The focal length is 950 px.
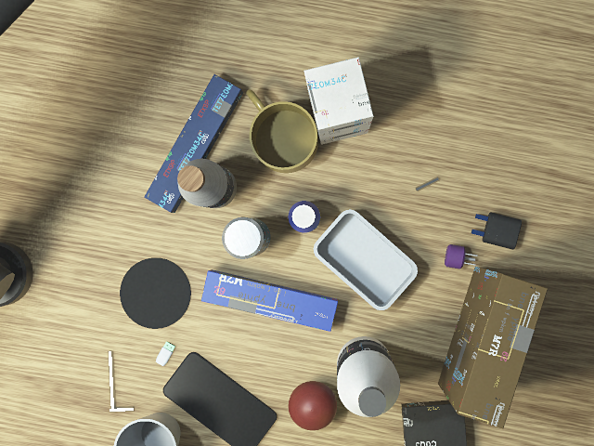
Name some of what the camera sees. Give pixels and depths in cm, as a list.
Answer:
- ball (312, 405): 126.7 cm
- bottle (367, 377): 109.7 cm
- box (490, 345): 110.4 cm
- mug (282, 136): 133.2 cm

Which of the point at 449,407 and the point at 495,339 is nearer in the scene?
the point at 495,339

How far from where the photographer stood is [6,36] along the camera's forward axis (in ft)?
4.439

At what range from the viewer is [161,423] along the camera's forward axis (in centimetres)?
123.9

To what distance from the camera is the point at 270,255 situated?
1336 millimetres

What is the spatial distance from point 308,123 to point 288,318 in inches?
10.73

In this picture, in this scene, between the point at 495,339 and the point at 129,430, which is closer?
the point at 495,339

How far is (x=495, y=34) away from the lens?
1.325 metres

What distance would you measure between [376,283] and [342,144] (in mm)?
200

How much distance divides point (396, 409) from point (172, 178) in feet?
1.463

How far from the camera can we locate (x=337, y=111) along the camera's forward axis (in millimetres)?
1130

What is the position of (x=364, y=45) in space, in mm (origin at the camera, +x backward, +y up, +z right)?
(-1333, 249, 94)

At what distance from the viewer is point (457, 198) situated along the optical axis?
132.6cm

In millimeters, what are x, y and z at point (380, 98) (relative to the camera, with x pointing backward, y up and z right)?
(-1331, 175, 118)

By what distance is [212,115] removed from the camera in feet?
4.279

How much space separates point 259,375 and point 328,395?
111 mm

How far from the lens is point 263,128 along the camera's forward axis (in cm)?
133.4

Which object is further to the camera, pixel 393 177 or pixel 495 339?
pixel 393 177
